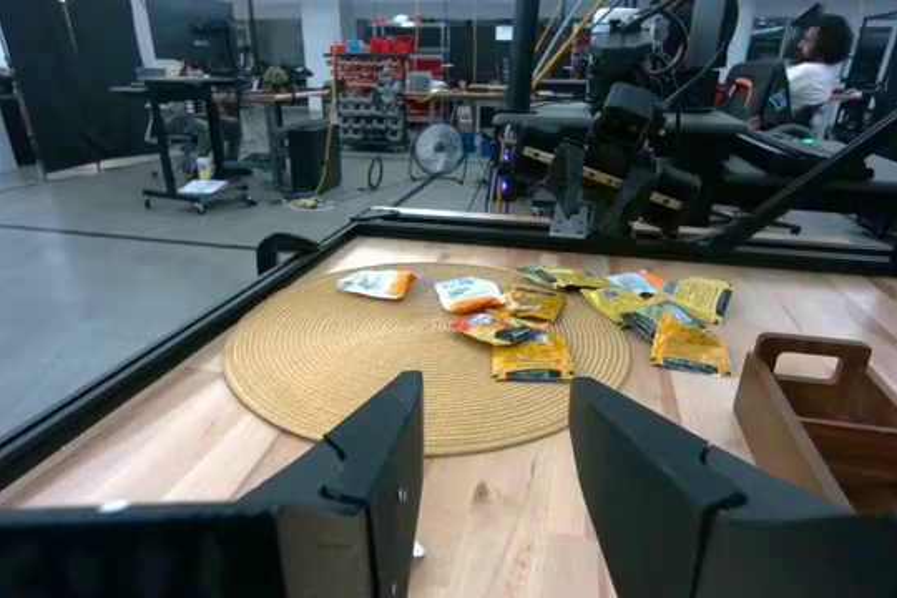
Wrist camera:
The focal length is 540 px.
Query: What 3D move, in the hand's own frame, puts the fingertips on the brown tray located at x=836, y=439?
(1) 21.4 centimeters right, then 12.6 centimeters down, then 17.2 centimeters forward (2) 21.4 centimeters left, then 12.6 centimeters down, then 17.2 centimeters forward (3) 21.4 centimeters right, then 12.6 centimeters up, then 17.2 centimeters forward (4) 21.4 centimeters left, then 12.6 centimeters up, then 17.2 centimeters forward
Result: 1
